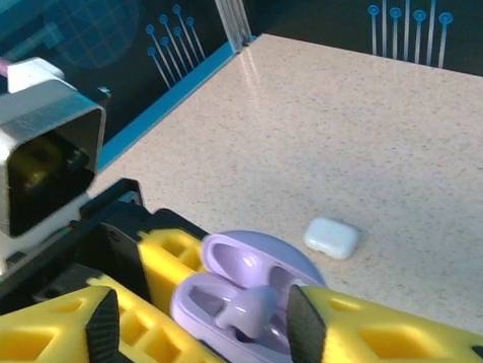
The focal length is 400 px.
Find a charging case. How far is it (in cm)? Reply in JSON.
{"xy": [241, 260], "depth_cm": 14.0}
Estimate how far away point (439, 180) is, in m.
0.489
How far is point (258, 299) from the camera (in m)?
0.124
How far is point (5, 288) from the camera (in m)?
0.141
